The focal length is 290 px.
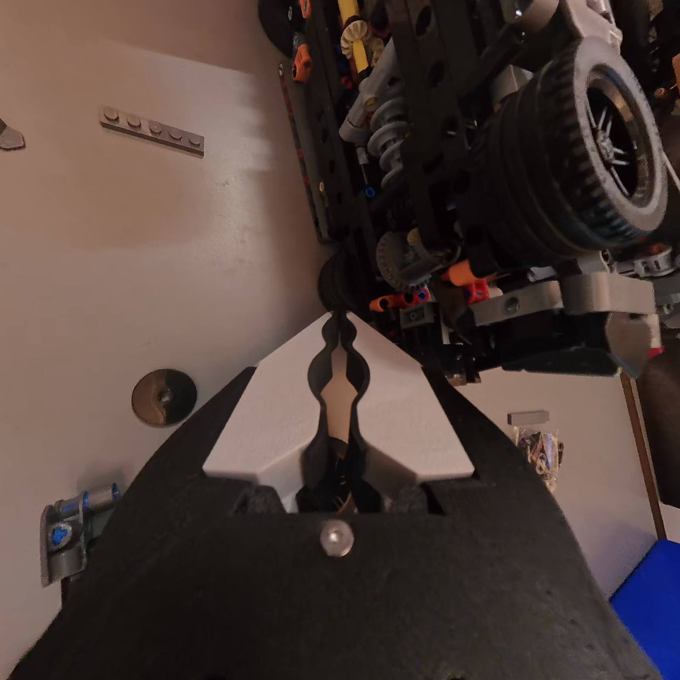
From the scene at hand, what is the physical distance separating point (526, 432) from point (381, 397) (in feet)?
0.670

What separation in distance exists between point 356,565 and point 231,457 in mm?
36

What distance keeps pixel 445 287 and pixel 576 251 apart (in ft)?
0.128

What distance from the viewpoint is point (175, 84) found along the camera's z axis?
0.140 meters

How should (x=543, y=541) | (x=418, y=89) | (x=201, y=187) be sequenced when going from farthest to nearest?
(x=201, y=187), (x=418, y=89), (x=543, y=541)

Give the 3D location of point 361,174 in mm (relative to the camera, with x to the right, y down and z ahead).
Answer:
(10, -75, 130)

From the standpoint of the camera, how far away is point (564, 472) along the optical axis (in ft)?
0.796

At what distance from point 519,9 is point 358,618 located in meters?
0.120

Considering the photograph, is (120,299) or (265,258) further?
(265,258)

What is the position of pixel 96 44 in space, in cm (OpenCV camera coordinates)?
(-10.9, -13.2, 12.7)

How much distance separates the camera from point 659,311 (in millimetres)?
119

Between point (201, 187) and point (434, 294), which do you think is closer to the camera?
point (434, 294)

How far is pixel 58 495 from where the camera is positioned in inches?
4.21

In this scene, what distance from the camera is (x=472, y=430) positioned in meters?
0.074

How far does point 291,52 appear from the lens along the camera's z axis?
162 mm

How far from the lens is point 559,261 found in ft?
0.230

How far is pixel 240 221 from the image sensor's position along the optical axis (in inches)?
5.80
